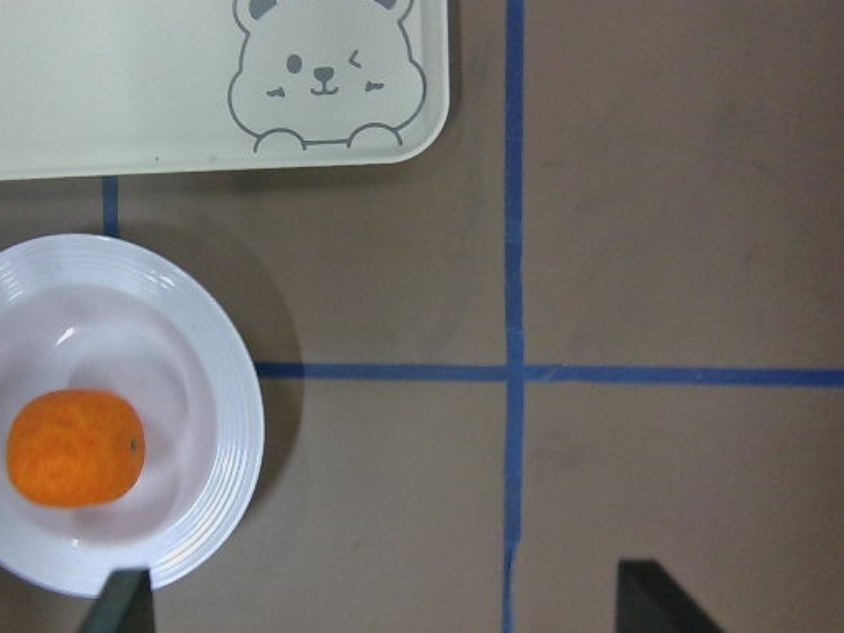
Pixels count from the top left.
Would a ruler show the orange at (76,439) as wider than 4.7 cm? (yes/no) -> yes
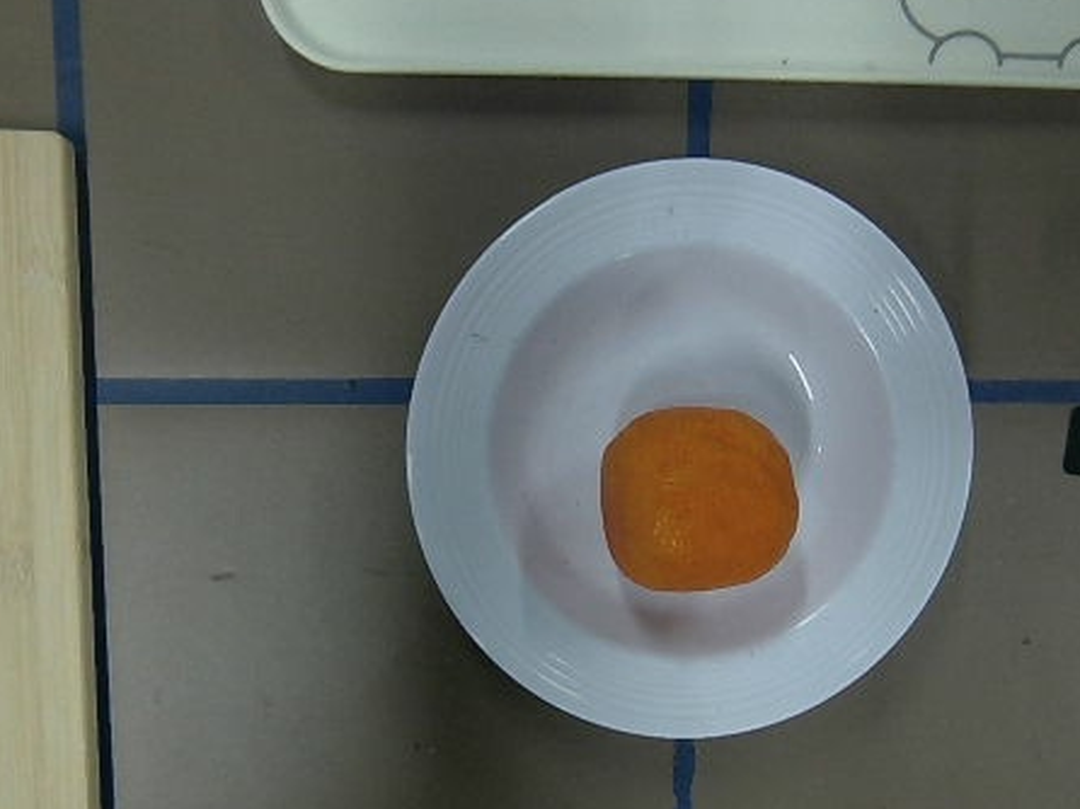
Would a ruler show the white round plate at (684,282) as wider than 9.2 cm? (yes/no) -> yes
